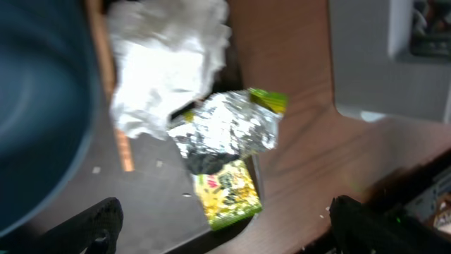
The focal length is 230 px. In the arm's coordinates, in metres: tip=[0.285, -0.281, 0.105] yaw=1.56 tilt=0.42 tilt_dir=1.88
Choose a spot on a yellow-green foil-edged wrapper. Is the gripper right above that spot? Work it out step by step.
Yellow-green foil-edged wrapper: pixel (224, 189)
Going straight down, the gripper lands at: (176, 132)
Offset right in the image ≈ 0.043 m
Offset up in the image ≈ -0.066 m
Image right, in the arm's axes = (cos(yaw), sin(yaw)) = (cos(1.56), sin(1.56)) = (0.011, 1.000)
Image up, in the arm's axes = (-sin(yaw), cos(yaw)) = (-1.000, 0.011)
Move = offset right × image right + offset up × image up = 0.043 × (0.011, 1.000) + (-0.066) × (-1.000, 0.011) = (0.066, 0.042) m
Goal = tip + move = (0.285, -0.281) + (0.066, 0.042) = (0.351, -0.239) m
Distance to move = √(0.066² + 0.042²) = 0.078 m
Lined up (within 0.02 m)? 0.078 ≥ 0.02, so no
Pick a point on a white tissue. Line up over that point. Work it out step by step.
White tissue: pixel (170, 34)
Going straight down, the gripper lands at: (176, 132)
Offset right in the image ≈ -0.003 m
Offset up in the image ≈ 0.071 m
Image right, in the arm's axes = (cos(yaw), sin(yaw)) = (cos(1.56), sin(1.56)) = (0.011, 1.000)
Image up, in the arm's axes = (-sin(yaw), cos(yaw)) = (-1.000, 0.011)
Move = offset right × image right + offset up × image up = -0.003 × (0.011, 1.000) + 0.071 × (-1.000, 0.011) = (-0.071, -0.002) m
Goal = tip + move = (0.285, -0.281) + (-0.071, -0.002) = (0.214, -0.283) m
Distance to move = √((-0.071)² + (-0.002)²) = 0.071 m
Already lined up (within 0.02 m)? 0.071 ≥ 0.02, so no
